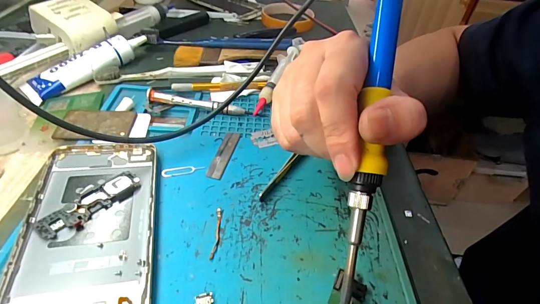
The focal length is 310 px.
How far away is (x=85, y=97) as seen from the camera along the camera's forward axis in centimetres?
31.0

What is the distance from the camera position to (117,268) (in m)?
0.18

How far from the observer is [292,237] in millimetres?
211

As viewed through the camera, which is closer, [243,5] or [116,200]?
[116,200]

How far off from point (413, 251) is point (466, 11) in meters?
0.65

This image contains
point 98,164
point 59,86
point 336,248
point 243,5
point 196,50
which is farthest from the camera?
point 243,5

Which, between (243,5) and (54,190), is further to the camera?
(243,5)

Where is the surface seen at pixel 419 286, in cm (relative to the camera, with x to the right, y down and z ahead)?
(9.2, 8.3, 19.3)

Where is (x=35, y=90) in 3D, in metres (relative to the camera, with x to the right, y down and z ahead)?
(-0.234, -0.061, 0.311)

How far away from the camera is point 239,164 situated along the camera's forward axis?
0.843ft

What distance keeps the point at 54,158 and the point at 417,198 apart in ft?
0.91

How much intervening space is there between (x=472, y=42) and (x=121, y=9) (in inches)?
18.46

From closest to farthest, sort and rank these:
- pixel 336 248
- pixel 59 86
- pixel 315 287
pixel 315 287 < pixel 336 248 < pixel 59 86

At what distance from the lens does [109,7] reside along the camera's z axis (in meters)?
0.51

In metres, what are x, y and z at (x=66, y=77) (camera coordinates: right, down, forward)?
(-0.209, -0.077, 0.321)

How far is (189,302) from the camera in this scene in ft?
0.58

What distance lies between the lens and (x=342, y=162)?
160 millimetres

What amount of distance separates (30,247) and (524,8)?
0.43 m

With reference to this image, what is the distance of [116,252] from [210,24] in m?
0.39

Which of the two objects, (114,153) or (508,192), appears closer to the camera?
(114,153)

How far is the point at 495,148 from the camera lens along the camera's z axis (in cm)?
110.3

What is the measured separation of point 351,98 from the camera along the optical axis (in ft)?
0.51

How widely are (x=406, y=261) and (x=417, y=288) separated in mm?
17
